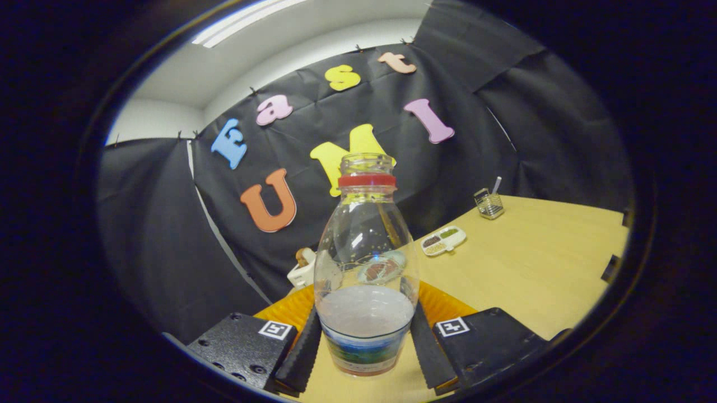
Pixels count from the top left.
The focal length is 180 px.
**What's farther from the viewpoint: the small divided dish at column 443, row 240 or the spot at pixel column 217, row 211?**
The spot at pixel column 217, row 211

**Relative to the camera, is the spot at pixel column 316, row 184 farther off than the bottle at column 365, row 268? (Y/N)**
Y

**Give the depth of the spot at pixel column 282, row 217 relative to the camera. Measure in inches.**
33.0 in

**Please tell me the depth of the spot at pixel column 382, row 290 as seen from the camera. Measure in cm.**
7.6 cm

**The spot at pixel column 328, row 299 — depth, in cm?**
7.8 cm

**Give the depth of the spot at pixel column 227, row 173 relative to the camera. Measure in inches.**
33.3 in

